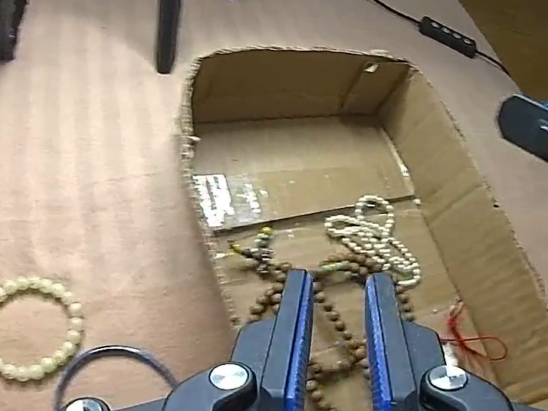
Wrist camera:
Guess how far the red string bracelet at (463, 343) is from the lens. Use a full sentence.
From the viewpoint of this photo, the red string bracelet at (463, 343) is 280 mm away.

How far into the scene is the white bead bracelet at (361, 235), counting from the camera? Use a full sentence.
From the lens, the white bead bracelet at (361, 235) is about 304 mm away.

